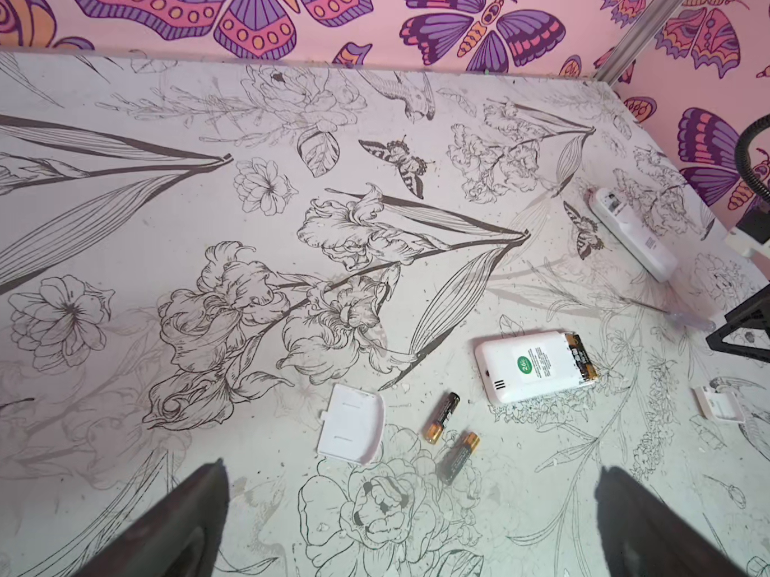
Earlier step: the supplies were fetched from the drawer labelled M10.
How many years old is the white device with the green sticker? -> I can't tell its age from the photo.
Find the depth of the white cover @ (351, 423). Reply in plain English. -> That's 28.5 cm.
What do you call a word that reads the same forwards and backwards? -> It's called a palindrome.
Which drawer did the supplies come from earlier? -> They came from drawer M10.
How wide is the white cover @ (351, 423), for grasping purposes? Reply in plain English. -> About 4.7 cm across.
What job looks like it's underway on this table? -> Changing a device's batteries
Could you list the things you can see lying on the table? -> Two white devices, two loose batteries, white covers, a screwdriver
